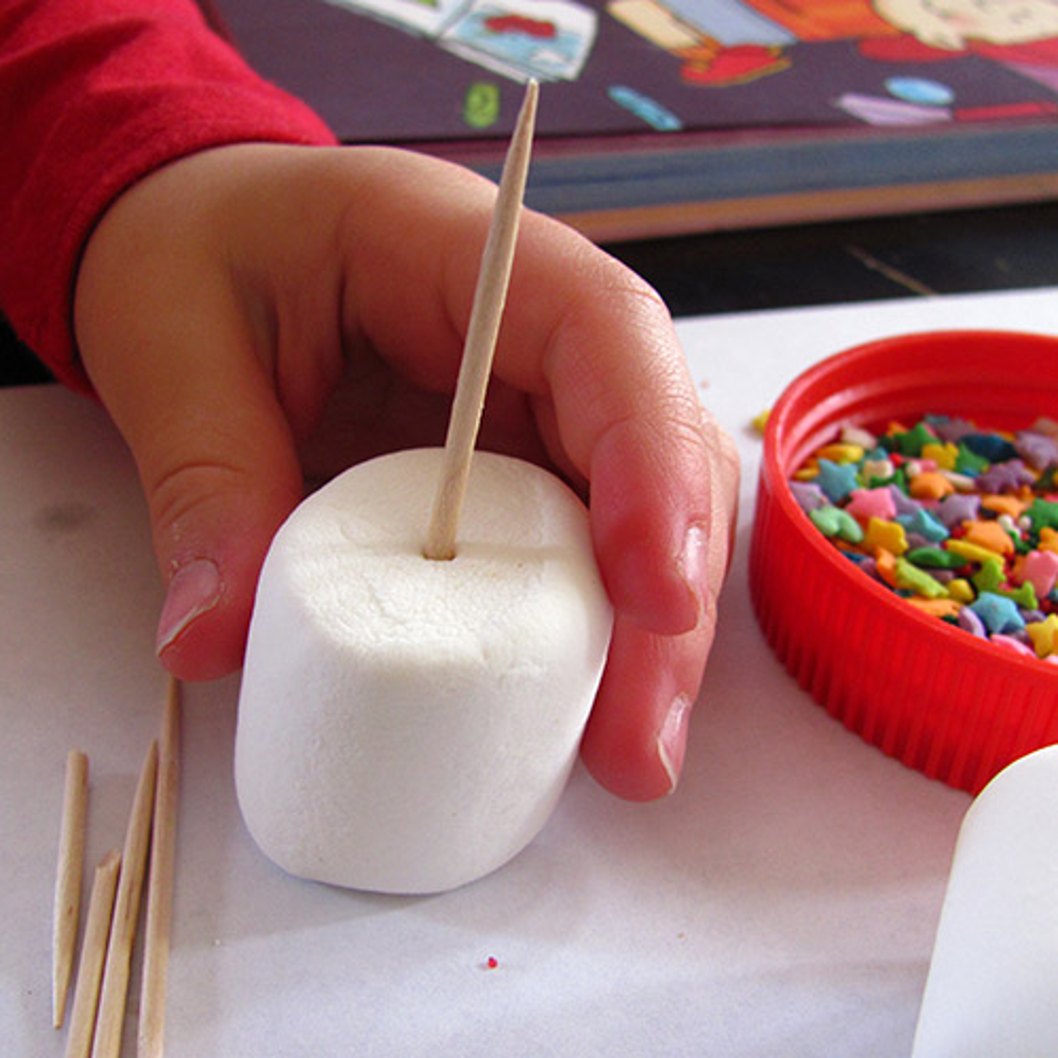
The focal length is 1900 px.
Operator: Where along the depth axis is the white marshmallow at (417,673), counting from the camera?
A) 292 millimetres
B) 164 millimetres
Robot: B)
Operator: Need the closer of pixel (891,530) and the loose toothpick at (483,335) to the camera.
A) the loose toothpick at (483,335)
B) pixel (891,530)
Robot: A)
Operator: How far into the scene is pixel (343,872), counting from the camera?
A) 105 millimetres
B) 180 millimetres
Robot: B)
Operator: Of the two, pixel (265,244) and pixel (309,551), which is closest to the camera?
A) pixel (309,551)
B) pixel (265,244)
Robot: A)
